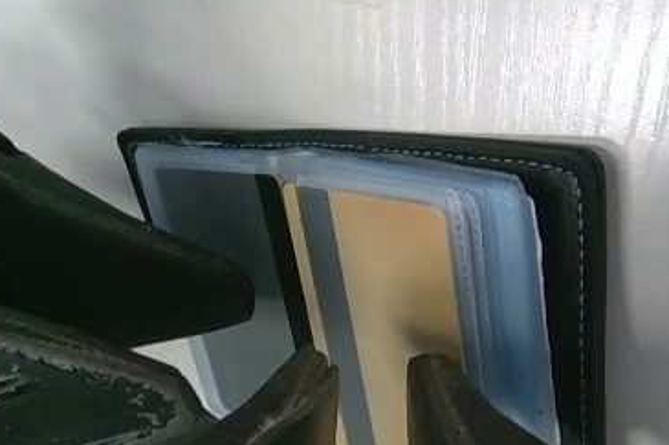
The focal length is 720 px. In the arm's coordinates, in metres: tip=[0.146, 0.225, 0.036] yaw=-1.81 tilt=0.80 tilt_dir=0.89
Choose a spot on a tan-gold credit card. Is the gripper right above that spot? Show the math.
Tan-gold credit card: at (372, 253)
Spot straight below the gripper: (414, 331)
Offset right in the image ≈ -0.013 m
Offset up in the image ≈ 0.014 m
Image right, in the arm's axes = (cos(yaw), sin(yaw)) = (cos(-1.81), sin(-1.81)) = (-0.237, -0.972)
Image up, in the arm's axes = (-sin(yaw), cos(yaw)) = (0.972, -0.237)
Move = offset right · image right + offset up · image up = -0.013 · (-0.237, -0.972) + 0.014 · (0.972, -0.237) = (0.017, 0.009) m
Target = tip + move = (0.146, 0.225) + (0.017, 0.009) = (0.163, 0.234) m
Length of the move = √(0.017² + 0.009²) = 0.019 m
Lined up (within 0.02 m)? 0.019 < 0.02, so yes
